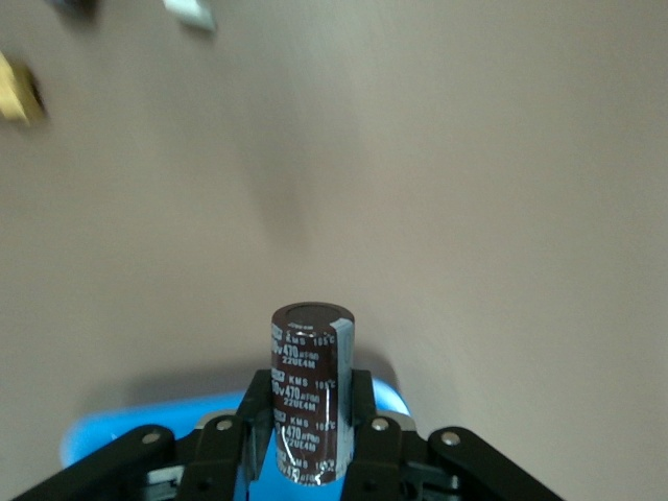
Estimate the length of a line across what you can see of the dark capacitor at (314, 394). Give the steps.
True size ≈ 2.8 cm
Endpoints: (272, 394), (350, 394)
Apparent size = 350 − 272 = 78 px
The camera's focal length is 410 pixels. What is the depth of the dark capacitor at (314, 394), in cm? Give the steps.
Depth = focal length × true size ÷ apparent size = 410 × 2.8 ÷ 78 = 14.7 cm
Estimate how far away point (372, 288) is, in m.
0.307
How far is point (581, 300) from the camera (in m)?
0.304
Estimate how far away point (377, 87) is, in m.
0.284
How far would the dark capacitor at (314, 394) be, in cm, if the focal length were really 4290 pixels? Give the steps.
Depth = focal length × true size ÷ apparent size = 4290 × 2.8 ÷ 78 = 154.0 cm
